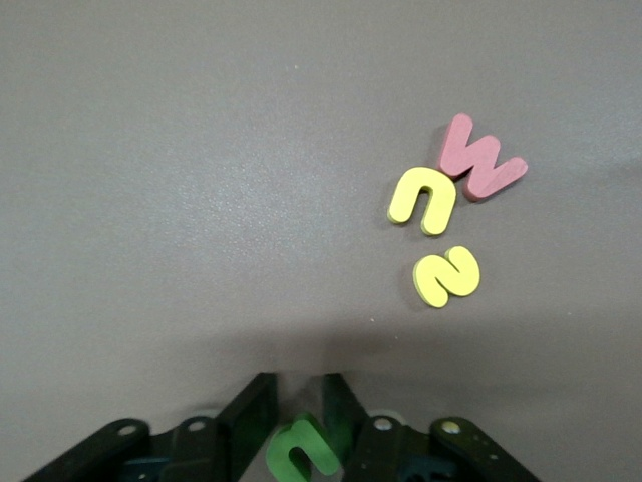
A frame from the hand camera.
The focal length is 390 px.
(1) how far away is the green arch letter at (x=312, y=448) from the camera in this shot
[m] Answer in a sentence.
Solution: The green arch letter at (x=312, y=448) is at a depth of 0.147 m.
(2) What is the distance between the camera and pixel (x=585, y=346)? [m] Answer in a sentence.
Solution: The camera is separated from pixel (x=585, y=346) by 0.155 m.
(3) What is the true 3D distance from the green arch letter at (x=312, y=448) to pixel (x=393, y=238)? [m] Answer in a sentence.
Solution: The straight-line distance between the green arch letter at (x=312, y=448) and pixel (x=393, y=238) is 0.087 m.
